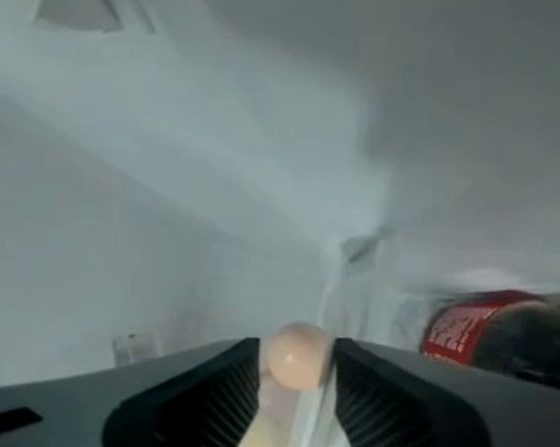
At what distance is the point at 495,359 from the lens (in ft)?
0.426

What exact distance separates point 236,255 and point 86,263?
232mm

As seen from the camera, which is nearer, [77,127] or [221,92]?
[221,92]

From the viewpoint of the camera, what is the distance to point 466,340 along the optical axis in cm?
15.9

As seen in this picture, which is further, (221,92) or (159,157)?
(159,157)

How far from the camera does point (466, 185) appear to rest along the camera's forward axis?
0.070 metres

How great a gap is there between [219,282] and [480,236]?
1.156 ft

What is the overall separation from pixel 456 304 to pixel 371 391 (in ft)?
0.690

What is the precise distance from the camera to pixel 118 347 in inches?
8.97

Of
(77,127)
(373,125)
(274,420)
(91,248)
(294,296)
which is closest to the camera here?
(373,125)

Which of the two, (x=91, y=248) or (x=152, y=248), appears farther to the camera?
(x=152, y=248)

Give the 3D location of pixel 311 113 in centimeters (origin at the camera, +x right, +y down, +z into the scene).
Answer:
(0.8, -2.8, 6.2)

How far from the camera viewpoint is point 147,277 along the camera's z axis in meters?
0.263

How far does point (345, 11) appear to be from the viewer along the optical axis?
3.4 cm

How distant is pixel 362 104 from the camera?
0.055 m

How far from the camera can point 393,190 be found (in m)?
0.088

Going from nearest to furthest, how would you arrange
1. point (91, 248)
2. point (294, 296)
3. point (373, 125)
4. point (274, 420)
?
point (373, 125) < point (91, 248) < point (274, 420) < point (294, 296)

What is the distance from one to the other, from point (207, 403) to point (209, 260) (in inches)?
12.99

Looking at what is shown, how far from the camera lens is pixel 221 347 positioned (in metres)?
0.094

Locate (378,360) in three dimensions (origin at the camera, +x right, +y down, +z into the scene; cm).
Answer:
(3.3, 4.7, 7.8)

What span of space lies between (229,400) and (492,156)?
121 millimetres

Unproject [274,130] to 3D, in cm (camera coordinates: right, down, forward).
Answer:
(-0.2, -2.8, 7.4)

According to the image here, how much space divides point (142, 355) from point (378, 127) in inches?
13.01
